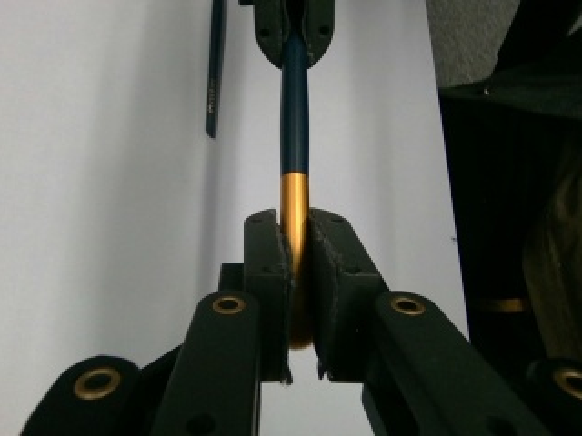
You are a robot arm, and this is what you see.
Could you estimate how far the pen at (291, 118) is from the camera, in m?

About 0.095 m

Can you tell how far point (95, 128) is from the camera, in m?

About 0.243 m

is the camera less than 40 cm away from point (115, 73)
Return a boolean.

True

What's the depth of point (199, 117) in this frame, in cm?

About 24.7 cm

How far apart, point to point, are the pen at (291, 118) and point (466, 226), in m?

About 0.292 m

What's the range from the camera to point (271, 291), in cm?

About 7.7 cm

